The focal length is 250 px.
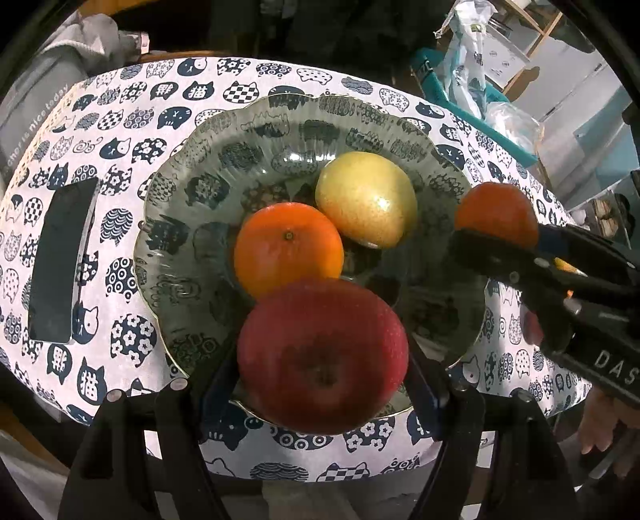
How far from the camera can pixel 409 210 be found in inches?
5.89

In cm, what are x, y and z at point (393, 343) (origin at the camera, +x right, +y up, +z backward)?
(2.6, -2.6, -8.1)

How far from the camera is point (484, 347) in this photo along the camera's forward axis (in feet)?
0.547

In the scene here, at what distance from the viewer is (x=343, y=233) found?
158mm

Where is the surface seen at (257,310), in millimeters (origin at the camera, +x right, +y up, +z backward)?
(-23, -15, -89)

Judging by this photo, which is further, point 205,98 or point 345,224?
point 205,98

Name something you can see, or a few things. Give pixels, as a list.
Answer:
- glass bowl (191,224)

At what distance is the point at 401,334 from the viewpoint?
0.282 feet

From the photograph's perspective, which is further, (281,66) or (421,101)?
(421,101)

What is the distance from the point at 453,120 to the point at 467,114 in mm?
166

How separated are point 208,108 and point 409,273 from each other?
26.0 cm

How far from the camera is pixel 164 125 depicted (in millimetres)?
188

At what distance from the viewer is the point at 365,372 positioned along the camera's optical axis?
0.074 meters

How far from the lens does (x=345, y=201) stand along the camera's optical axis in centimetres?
14.3

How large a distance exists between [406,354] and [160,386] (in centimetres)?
15.3

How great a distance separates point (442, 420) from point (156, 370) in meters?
0.167

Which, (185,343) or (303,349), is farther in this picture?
(185,343)

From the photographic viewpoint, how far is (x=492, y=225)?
90 mm
